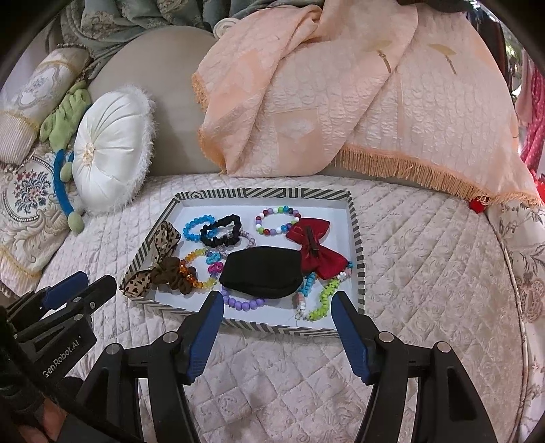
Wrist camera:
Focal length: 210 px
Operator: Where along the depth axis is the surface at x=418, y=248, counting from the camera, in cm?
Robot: roughly 27.2 centimetres
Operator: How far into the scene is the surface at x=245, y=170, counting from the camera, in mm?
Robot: roughly 452 millimetres
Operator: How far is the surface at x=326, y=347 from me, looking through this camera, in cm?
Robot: roughly 20.5 centimetres
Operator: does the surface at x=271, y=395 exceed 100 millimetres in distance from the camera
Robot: yes
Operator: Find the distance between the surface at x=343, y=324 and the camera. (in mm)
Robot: roughly 95 millimetres
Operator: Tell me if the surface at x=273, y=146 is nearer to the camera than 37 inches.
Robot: yes
